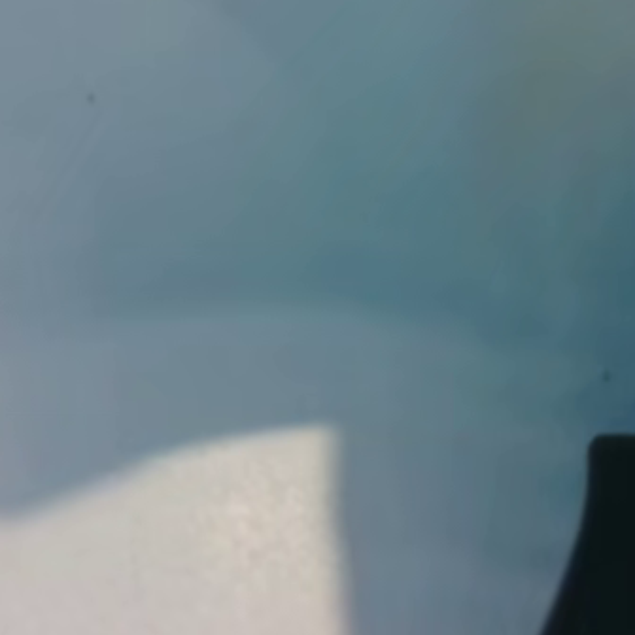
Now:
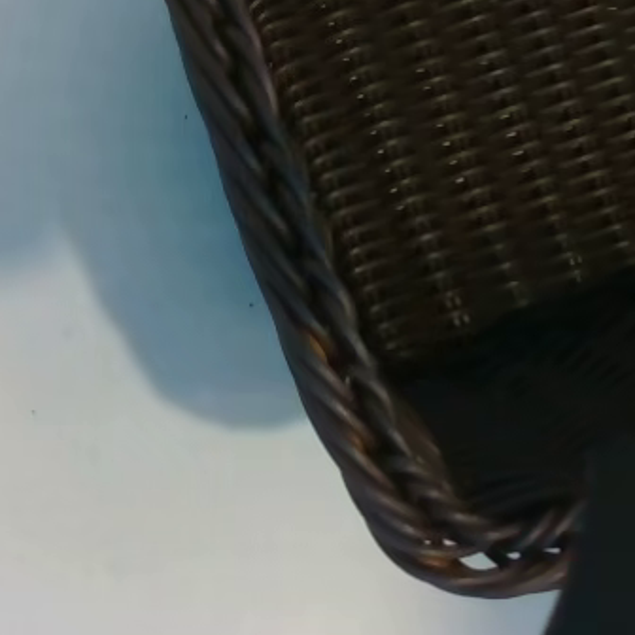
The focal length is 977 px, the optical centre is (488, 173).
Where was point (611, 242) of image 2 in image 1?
out of view
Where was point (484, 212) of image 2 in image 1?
out of view
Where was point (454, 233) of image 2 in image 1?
out of view
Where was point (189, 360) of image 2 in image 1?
out of view
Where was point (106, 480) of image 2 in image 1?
out of view
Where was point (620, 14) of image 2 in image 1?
out of view
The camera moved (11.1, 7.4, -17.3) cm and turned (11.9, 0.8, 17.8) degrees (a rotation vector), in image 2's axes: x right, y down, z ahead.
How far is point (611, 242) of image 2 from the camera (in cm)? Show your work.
Same point in image 1: out of view, so can't triangulate
Depth by eye ≈ 33.0 cm
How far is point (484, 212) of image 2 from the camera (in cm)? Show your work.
Same point in image 1: out of view, so can't triangulate
Depth by eye ≈ 31.4 cm
